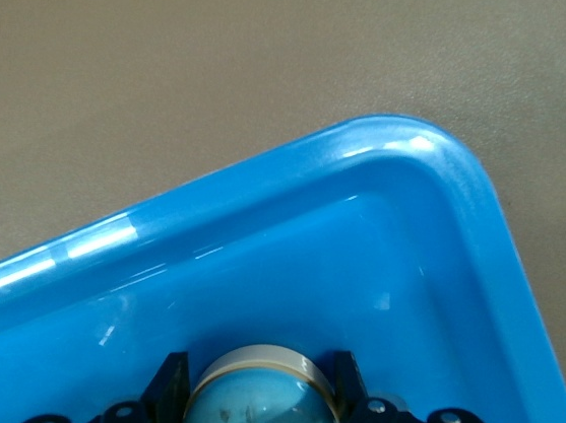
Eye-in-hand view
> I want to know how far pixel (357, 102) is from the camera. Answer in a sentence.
Relative to the camera, pixel (357, 102) sits at a depth of 0.155 metres.
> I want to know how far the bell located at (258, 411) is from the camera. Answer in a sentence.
Relative to the camera, the bell located at (258, 411) sits at a depth of 0.124 metres.
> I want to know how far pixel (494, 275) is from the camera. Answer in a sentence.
Relative to the camera, pixel (494, 275) sits at a depth of 0.121 metres.
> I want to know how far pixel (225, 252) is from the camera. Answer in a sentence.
Relative to the camera, pixel (225, 252) sits at a depth of 0.156 metres.
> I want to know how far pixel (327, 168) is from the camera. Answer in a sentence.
Relative to the camera, pixel (327, 168) sits at a depth of 0.122 metres.
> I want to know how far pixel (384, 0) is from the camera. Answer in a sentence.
Relative to the camera, pixel (384, 0) sits at a depth of 0.154 metres.
